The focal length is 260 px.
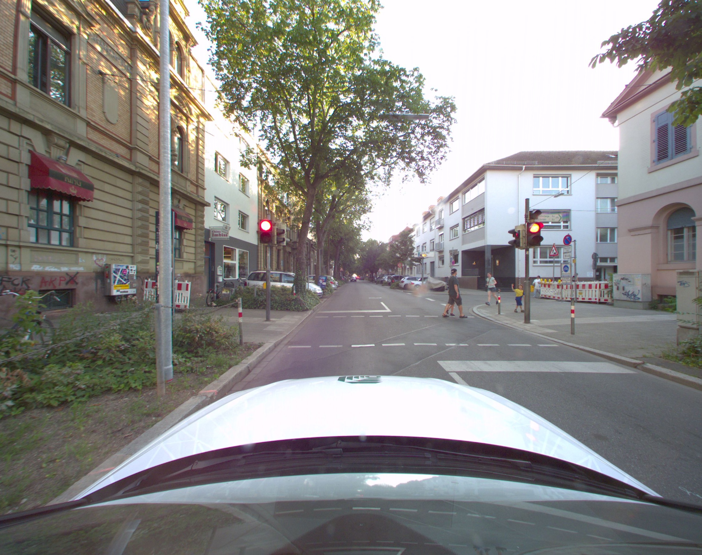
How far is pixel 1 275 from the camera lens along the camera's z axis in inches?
240

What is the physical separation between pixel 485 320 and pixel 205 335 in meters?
8.36

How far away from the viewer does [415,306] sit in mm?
12467

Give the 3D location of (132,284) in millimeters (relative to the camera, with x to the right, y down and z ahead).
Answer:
(-8187, 298, 9629)

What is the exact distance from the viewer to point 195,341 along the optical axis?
4766 millimetres

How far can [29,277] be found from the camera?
21.6ft

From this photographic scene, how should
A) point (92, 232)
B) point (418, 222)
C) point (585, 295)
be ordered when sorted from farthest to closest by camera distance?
point (418, 222), point (585, 295), point (92, 232)

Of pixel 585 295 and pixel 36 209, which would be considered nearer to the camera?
pixel 36 209

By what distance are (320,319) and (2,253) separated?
7.97 metres

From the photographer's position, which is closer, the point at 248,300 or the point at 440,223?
the point at 248,300

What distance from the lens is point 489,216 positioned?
74.4ft

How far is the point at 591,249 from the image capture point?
22647mm

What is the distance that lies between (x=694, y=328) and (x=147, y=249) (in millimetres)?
15497

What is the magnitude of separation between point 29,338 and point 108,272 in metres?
6.89

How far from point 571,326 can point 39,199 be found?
14.8m

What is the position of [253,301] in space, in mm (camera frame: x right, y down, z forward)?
(-4250, 1027, 10867)

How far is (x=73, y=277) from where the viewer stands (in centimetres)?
769

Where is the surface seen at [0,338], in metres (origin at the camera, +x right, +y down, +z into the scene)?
(-4.19, 0.73, 3.09)

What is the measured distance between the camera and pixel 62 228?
755 cm

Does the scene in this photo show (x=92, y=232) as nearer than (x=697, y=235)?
Yes

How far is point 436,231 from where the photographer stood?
120 ft

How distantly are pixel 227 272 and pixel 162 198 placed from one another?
17.0 metres

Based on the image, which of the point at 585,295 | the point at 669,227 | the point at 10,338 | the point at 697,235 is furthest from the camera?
the point at 585,295
